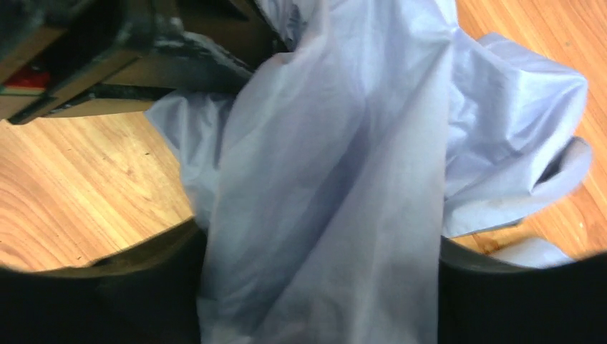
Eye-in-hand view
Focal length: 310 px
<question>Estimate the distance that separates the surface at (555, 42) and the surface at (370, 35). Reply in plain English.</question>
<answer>My estimate is 14.0 cm.</answer>
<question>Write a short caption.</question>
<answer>Crumpled pale bluish-grey cloth hangs over a wood-grain surface beside a dark, scuffed object.</answer>
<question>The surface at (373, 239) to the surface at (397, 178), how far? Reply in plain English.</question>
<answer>Straight line: 1.8 cm.</answer>
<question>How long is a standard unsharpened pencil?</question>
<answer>About 19 cm</answer>
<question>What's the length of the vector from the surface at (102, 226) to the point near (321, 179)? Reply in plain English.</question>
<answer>My estimate is 11.3 cm.</answer>
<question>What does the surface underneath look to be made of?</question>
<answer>It looks like wood or a wood-effect laminate.</answer>
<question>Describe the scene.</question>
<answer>A pale bluish-grey, fabric-like sheet is bunched and folded through the middle of the view, with more of it spread out to the right. A dark, boxy object with worn edges and a bit of red sits at the upper left. Underneath is a light brown wood-grain surface, and dark blurry shapes are at the bottom corners.</answer>
